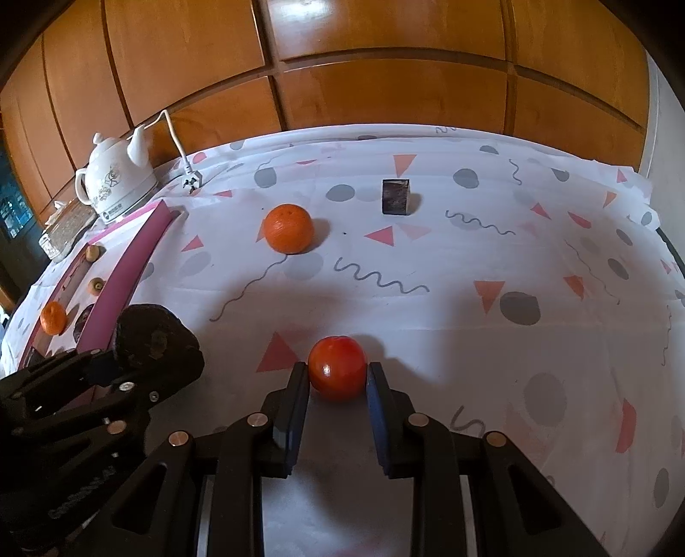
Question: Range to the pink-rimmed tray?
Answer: 18.8 centimetres

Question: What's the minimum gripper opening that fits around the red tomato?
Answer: 2.6 centimetres

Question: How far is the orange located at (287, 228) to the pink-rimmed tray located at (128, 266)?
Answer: 15.9 centimetres

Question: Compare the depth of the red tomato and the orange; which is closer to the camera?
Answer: The red tomato

